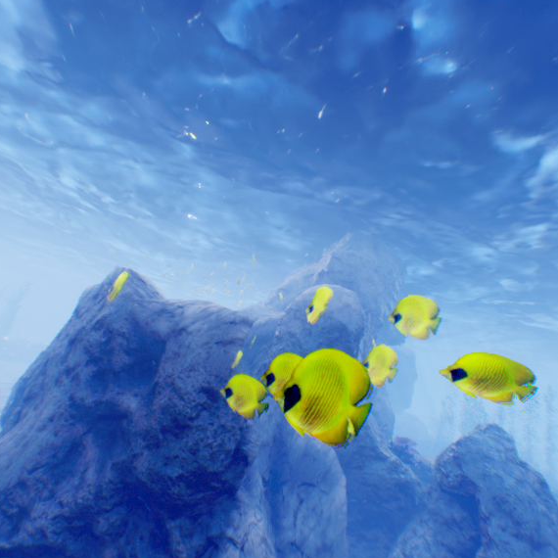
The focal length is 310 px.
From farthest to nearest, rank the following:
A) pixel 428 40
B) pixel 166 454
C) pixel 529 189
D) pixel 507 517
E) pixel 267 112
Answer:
1. pixel 529 189
2. pixel 267 112
3. pixel 507 517
4. pixel 428 40
5. pixel 166 454

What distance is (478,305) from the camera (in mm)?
23984

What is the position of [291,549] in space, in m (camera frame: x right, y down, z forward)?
(0.27, 6.14, 7.22)

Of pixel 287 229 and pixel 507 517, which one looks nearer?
pixel 507 517

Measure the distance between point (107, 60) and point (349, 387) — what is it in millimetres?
11313

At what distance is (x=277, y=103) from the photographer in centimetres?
918

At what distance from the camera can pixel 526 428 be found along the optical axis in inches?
1044

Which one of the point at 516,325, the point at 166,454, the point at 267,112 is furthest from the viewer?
the point at 516,325

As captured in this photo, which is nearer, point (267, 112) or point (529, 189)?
point (267, 112)

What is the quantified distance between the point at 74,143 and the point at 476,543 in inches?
759

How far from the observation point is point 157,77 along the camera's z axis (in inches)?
361

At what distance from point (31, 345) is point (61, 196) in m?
22.7

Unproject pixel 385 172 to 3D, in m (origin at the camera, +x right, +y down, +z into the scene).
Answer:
(3.80, -3.82, 11.22)

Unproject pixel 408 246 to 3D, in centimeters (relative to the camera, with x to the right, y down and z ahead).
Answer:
(683, -174, 1658)

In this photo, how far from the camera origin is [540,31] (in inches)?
242

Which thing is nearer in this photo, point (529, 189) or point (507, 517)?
point (507, 517)

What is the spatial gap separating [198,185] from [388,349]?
13.2 m

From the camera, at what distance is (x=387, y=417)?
16602 mm

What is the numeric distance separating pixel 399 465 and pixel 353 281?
7.04 metres

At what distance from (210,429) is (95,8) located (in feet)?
32.9

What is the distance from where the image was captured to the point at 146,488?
5378mm

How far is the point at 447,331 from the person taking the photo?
35.3 meters

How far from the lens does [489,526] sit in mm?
7133
